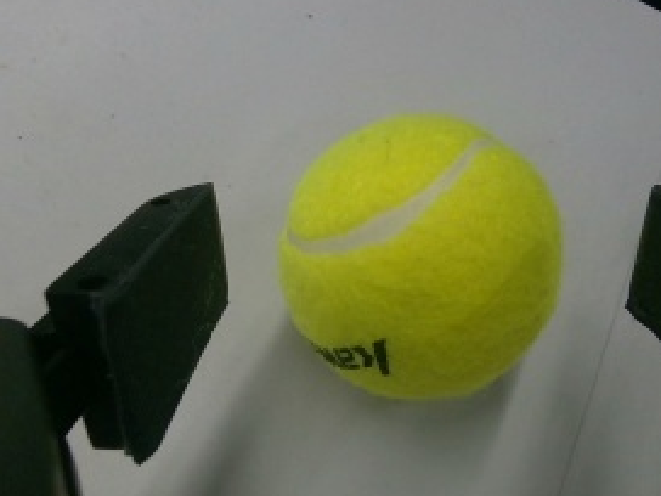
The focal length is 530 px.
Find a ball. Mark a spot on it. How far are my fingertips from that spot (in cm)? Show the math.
Where the fingertips would meet: at (418, 237), depth: about 10.8 cm
Ball: at (421, 256), depth: about 9.7 cm
Ahead = object depth - fingertip depth = 9.7 - 10.8 = -1.1 cm
Right of the fingertips: about 0.0 cm
Down from the fingertips: about 0.4 cm
Distance = sqrt(ahead^2 + right^2 + down^2) = sqrt((-1.1)^2 + 0.0^2 + 0.4^2) = 1.2 cm
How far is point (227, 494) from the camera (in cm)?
12.7
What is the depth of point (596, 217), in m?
0.19
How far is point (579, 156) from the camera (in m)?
0.20
